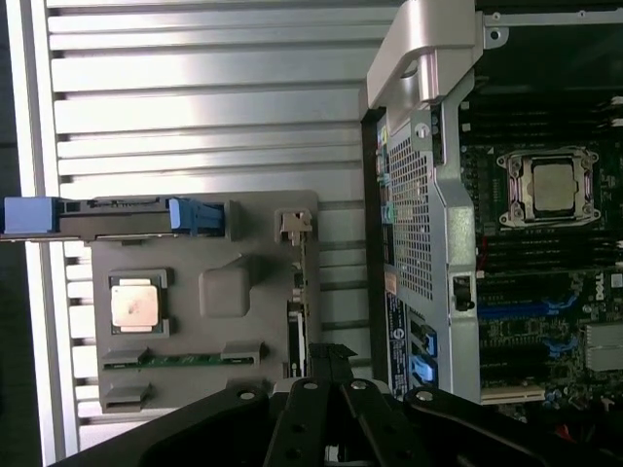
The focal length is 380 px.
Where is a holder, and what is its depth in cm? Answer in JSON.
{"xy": [226, 289], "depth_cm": 23.2}
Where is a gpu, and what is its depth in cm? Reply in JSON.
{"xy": [298, 298], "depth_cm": 30.9}
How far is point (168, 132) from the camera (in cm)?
37.4
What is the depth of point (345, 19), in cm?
37.3
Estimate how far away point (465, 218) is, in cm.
21.3
